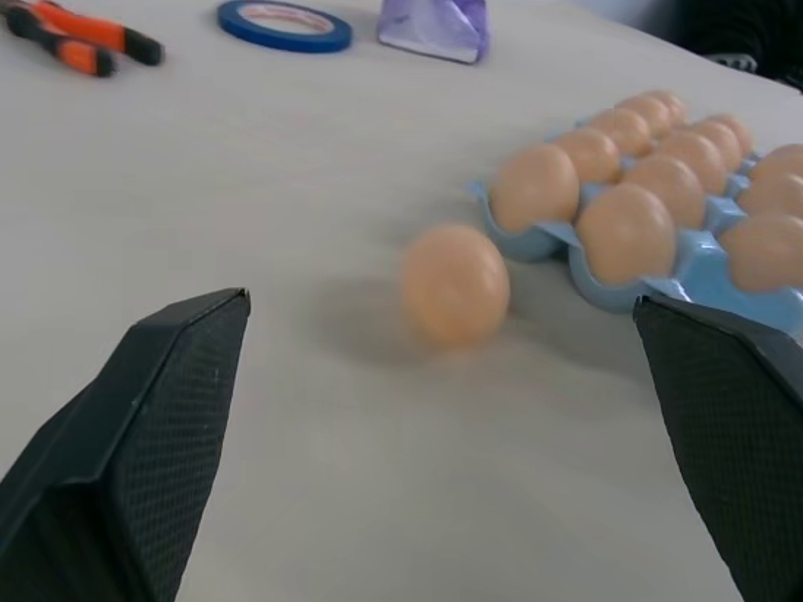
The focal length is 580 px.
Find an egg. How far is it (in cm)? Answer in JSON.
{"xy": [626, 229], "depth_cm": 22.6}
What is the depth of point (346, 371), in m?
0.181
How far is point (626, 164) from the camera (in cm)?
28.3
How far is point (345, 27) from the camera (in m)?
0.503
